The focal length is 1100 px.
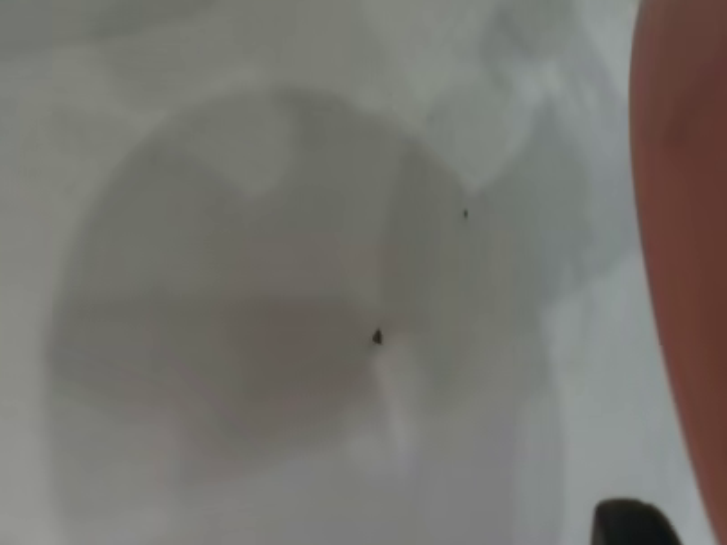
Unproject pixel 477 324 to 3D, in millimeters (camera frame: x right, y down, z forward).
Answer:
(41, 19, 389)

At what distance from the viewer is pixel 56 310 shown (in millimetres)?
285

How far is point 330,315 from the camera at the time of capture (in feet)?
1.130

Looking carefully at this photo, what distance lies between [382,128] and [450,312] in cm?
6.7

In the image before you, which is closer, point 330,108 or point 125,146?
point 125,146

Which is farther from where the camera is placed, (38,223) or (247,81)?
(247,81)

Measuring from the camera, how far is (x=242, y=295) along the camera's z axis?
32.4cm

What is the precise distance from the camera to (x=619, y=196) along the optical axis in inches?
18.30

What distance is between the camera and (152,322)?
0.990 ft

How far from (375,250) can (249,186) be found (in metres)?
0.051

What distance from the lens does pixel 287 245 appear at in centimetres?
33.9

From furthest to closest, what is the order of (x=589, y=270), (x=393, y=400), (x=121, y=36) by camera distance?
(x=589, y=270)
(x=393, y=400)
(x=121, y=36)

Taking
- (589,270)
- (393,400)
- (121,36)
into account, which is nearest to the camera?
(121,36)

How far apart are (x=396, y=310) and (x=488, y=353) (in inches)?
1.77

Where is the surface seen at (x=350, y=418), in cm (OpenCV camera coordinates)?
(-0.4, 4.5, 34.0)

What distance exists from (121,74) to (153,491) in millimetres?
116

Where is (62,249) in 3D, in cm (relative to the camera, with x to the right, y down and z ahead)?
(-7.8, -0.6, 29.0)

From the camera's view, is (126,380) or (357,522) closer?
(126,380)

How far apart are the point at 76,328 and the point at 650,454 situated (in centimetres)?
25.2

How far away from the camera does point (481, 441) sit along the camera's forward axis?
1.238ft

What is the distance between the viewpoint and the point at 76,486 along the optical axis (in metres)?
0.278

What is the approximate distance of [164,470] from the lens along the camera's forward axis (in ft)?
0.965

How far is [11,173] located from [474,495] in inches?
7.14
